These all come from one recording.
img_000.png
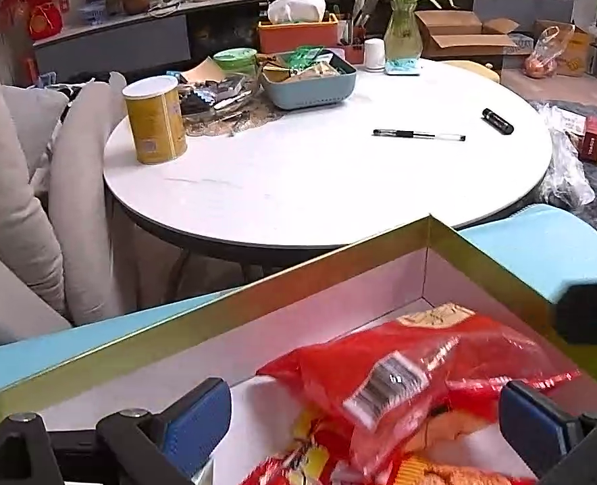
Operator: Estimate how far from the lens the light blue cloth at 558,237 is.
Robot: approx. 381 mm
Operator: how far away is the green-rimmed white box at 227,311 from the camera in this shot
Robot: approx. 256 mm
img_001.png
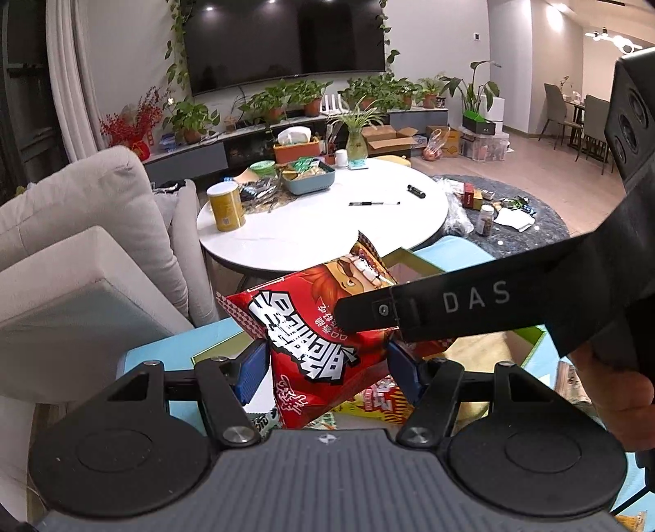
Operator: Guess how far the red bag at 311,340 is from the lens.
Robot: approx. 145 mm
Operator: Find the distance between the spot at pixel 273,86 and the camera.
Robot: approx. 1992 mm
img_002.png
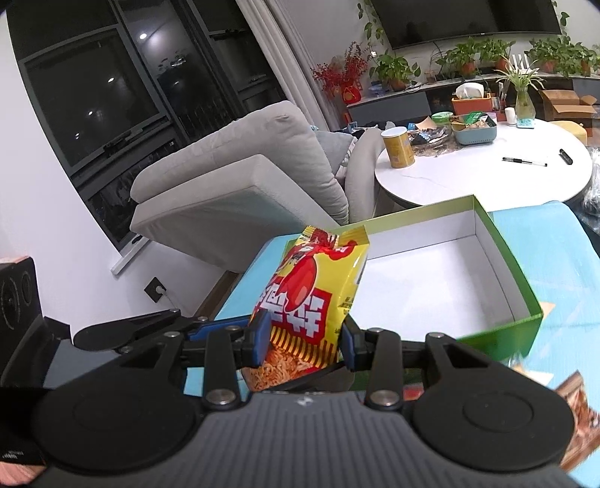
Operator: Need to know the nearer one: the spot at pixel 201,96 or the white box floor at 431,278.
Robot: the white box floor at 431,278
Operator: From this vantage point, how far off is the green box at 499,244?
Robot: approx. 249 mm
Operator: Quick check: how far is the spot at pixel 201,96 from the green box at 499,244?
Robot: approx. 1780 mm
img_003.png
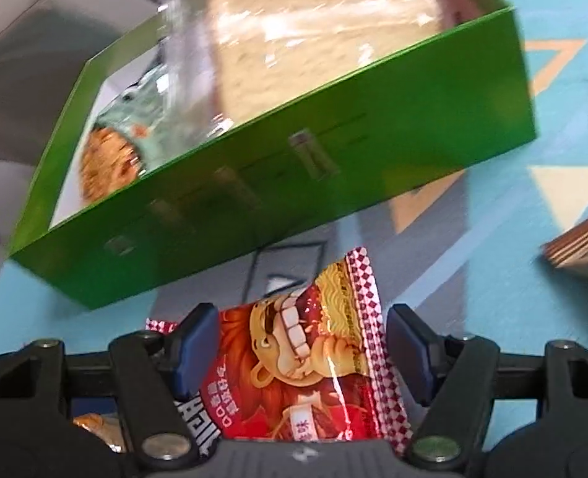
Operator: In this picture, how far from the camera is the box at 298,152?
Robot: approx. 180 mm
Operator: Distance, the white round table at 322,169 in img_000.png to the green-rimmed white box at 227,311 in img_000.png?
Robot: approx. 459 mm
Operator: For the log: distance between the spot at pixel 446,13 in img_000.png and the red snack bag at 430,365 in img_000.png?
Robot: approx. 2344 mm
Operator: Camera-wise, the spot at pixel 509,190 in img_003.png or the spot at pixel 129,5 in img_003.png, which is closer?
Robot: the spot at pixel 509,190 in img_003.png
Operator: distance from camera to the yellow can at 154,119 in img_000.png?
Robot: approx. 711 mm
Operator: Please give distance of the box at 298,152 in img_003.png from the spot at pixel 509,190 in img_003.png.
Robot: approx. 90 mm
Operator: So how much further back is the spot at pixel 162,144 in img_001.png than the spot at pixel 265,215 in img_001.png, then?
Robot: approx. 998 mm
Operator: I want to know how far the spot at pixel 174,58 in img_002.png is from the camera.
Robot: approx. 1271 mm
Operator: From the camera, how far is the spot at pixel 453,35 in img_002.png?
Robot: approx. 1448 mm
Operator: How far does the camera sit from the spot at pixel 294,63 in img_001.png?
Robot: approx. 1918 mm
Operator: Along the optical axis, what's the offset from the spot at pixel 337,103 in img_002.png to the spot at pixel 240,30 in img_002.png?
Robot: approx. -504 mm
